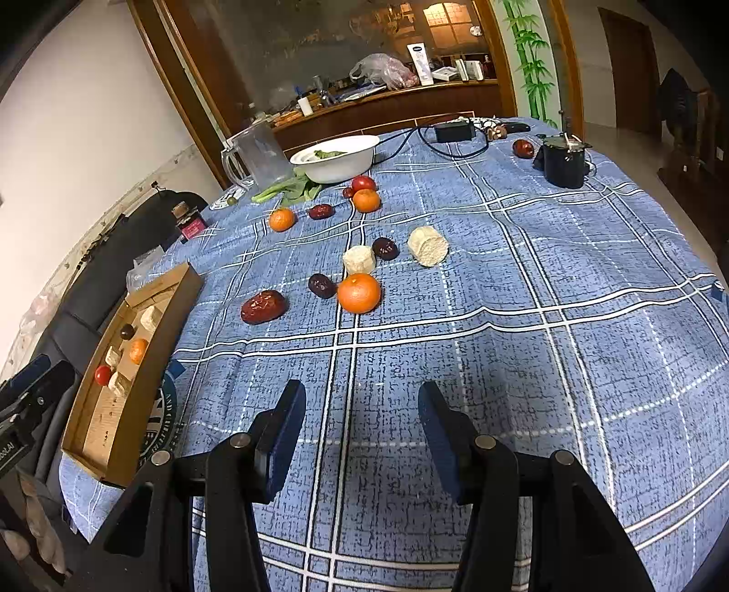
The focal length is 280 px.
### depth from camera for the spot at pixel (220, 133)
[centimeters]
119.4

### is the spot at pixel (135, 250) further away than 60 cm from cam
(Y/N)
Y

### Need depth of the spot at pixel (560, 425) from the camera. [centimeters]
11.6

### Ranking the spot at pixel (468, 279) and the spot at pixel (195, 217) by distance from the camera, which comes out farther?
spot at pixel (195, 217)

### distance from camera to the spot at pixel (459, 253)? [centimeters]
22.3

### The spot at pixel (444, 237) is how far from the camera? [centimeters]
25.2

